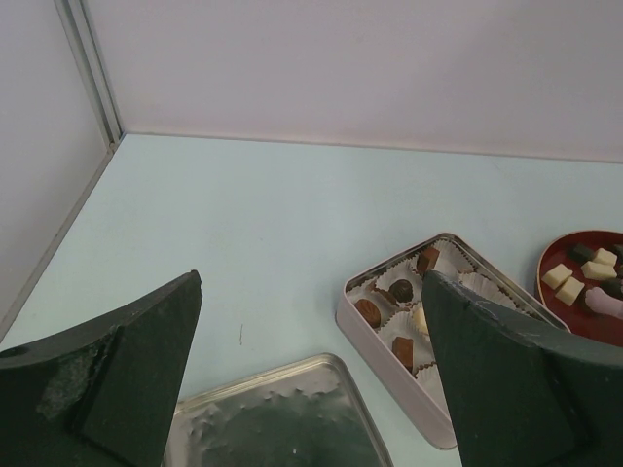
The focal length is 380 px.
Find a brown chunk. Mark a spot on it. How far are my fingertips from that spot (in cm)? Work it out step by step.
Where the fingertips would meet: pixel (310, 282), depth ~ 14.9 cm
Brown chunk: pixel (426, 260), depth ~ 46.9 cm
Forward = object depth - fingertip depth = 46.9 - 14.9 = 32.0 cm
Right of the fingertips ~ 14.0 cm
Down from the fingertips ~ 1.1 cm
Total distance = sqrt(forward**2 + right**2 + down**2) = sqrt(32.0**2 + 14.0**2 + 1.1**2) = 34.9 cm
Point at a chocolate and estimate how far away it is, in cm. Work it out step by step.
Location: (371, 308)
Edges: (360, 300), (379, 324)
Span in the image = sqrt((379 - 360)**2 + (324 - 300)**2) = 31 px
True span ~ 3.5 cm
Distance = focal length * true span / span in the image = 380 * 3.5 / 31 = 42.9 cm
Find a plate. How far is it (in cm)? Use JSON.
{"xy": [604, 328], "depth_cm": 45.7}
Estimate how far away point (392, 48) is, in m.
0.59
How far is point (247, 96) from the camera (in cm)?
64.4
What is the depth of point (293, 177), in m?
0.62
